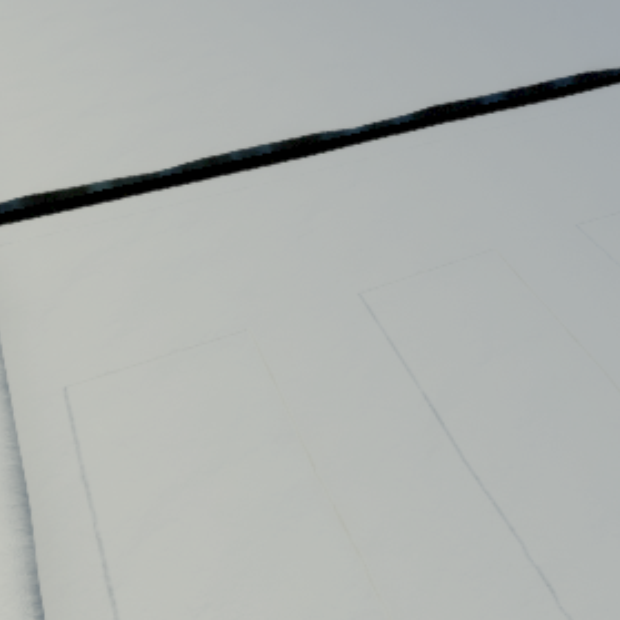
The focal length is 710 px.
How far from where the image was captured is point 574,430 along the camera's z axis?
1.60 meters

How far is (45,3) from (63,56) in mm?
404

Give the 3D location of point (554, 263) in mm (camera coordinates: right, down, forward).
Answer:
(644, -133, 1895)

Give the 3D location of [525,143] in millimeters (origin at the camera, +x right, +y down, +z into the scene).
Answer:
(691, -538, 2221)

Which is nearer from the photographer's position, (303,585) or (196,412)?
(303,585)

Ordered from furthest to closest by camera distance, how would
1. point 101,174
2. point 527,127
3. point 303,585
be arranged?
1. point 527,127
2. point 101,174
3. point 303,585

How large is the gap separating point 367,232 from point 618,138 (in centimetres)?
101

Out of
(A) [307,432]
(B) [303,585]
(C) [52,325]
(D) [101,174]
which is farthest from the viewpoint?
(D) [101,174]

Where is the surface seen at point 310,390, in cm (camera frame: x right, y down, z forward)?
(0, 16, 160)

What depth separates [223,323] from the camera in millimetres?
1691

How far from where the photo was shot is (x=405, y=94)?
7.67 ft

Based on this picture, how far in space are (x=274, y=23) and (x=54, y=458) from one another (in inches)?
71.8

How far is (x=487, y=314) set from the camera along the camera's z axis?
1.76 meters

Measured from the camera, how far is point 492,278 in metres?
1.84

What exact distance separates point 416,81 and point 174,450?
1.55m

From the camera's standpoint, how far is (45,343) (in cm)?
162

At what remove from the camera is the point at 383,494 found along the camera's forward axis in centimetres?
147

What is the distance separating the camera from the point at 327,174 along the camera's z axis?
2.05 metres

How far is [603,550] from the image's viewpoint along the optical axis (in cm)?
144

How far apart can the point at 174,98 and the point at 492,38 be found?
1289mm

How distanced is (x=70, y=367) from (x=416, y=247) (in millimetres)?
902

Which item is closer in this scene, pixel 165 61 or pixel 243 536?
pixel 243 536

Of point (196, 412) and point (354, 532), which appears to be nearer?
point (354, 532)
